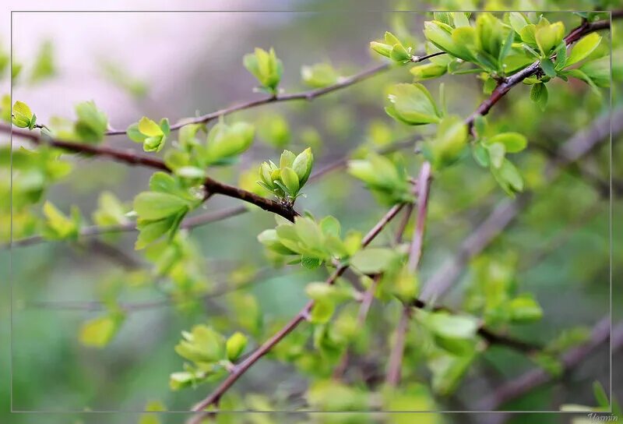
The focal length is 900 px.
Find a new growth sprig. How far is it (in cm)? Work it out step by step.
Position in the image: (286, 174)
Edge pixels: (269, 190), (312, 153)
Apparent span = √((312 − 269)² + (190 − 153)²) = 57 px
Real span ≈ 1.8 cm
Distance = focal length × real span ÷ apparent span = 900 × 1.8 ÷ 57 = 28.4 cm
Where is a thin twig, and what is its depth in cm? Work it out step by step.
Position in the image: (290, 96)
Edge pixels: (106, 133), (442, 54)
Apparent span = √((442 − 106)² + (133 − 54)²) = 345 px
Real span ≈ 13.9 cm
Distance = focal length × real span ÷ apparent span = 900 × 13.9 ÷ 345 = 36.3 cm
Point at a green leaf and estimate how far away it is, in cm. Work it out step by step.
Position in the image: (412, 104)
Edge pixels: (388, 94), (440, 117)
Apparent span = √((440 − 388)² + (117 − 94)²) = 57 px
Real span ≈ 1.8 cm
Distance = focal length × real span ÷ apparent span = 900 × 1.8 ÷ 57 = 28.4 cm
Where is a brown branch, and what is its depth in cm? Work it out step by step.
Position in the image: (205, 216)
Edge pixels: (0, 247), (417, 138)
Apparent span = √((417 − 0)² + (247 − 138)²) = 431 px
Real span ≈ 19.4 cm
Distance = focal length × real span ÷ apparent span = 900 × 19.4 ÷ 431 = 40.5 cm
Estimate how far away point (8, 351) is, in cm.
45.4
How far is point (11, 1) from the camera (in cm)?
40.9
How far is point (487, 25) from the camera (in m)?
0.268
